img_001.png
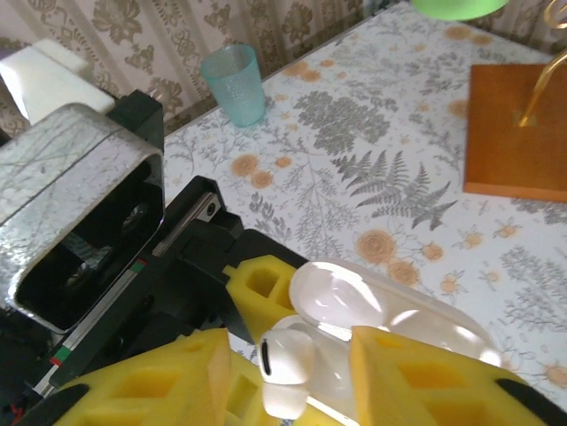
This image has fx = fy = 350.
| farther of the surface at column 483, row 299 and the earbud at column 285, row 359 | the surface at column 483, row 299 |
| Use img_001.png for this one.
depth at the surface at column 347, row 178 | 434 mm |
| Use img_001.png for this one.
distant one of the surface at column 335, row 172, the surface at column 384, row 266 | the surface at column 335, row 172 |
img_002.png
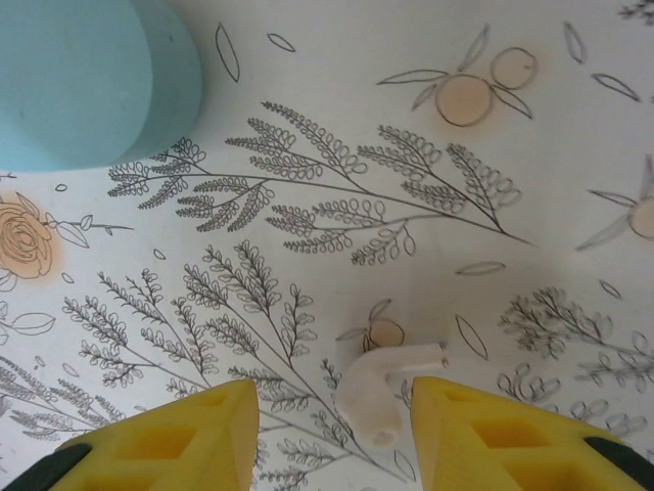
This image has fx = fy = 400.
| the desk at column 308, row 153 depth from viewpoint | 97 mm |
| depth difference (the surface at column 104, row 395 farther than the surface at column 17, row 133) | 55 mm |
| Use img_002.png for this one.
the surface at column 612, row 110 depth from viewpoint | 79 mm |
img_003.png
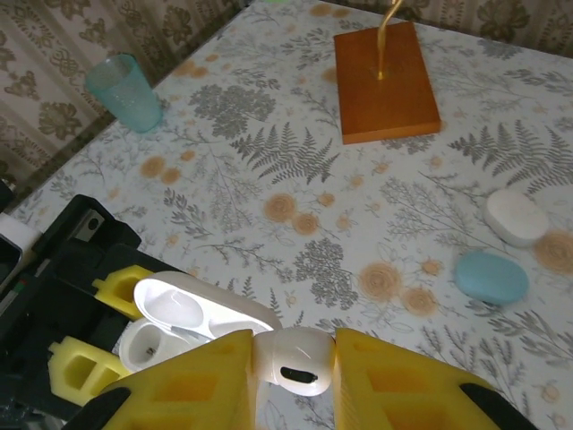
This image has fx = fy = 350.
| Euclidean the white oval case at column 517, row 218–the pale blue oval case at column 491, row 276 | 67 mm |
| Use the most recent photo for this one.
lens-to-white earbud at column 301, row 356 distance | 85 mm |
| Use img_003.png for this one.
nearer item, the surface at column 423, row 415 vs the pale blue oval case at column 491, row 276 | the surface at column 423, row 415 |
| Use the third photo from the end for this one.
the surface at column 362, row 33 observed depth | 611 mm |
